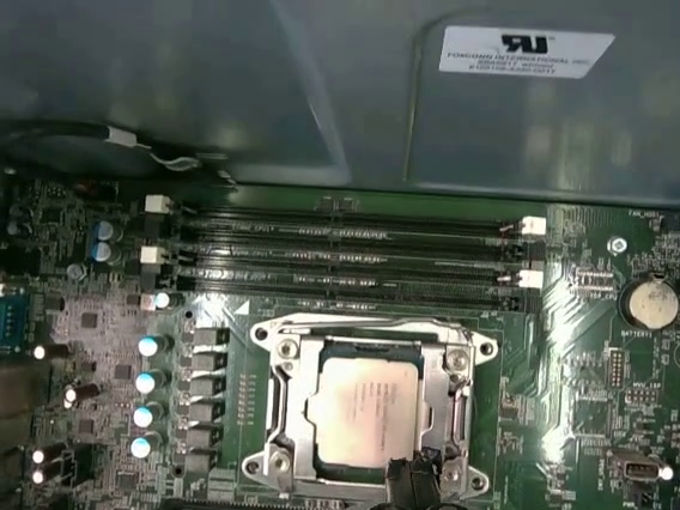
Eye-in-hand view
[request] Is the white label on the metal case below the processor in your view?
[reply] No, the white label is above the processor.
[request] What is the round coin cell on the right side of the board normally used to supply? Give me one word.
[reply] Power
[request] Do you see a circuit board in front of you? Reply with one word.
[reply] Yes
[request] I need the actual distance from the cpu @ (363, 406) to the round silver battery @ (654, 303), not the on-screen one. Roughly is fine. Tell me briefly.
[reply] I'd say 0.13 m.
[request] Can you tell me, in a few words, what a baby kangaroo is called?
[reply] It's called a joey.
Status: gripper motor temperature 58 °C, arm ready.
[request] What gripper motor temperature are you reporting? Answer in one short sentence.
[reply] My gripper motor temperature is 58 °C.
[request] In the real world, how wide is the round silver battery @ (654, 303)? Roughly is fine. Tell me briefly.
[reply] Close to 0.02 m.
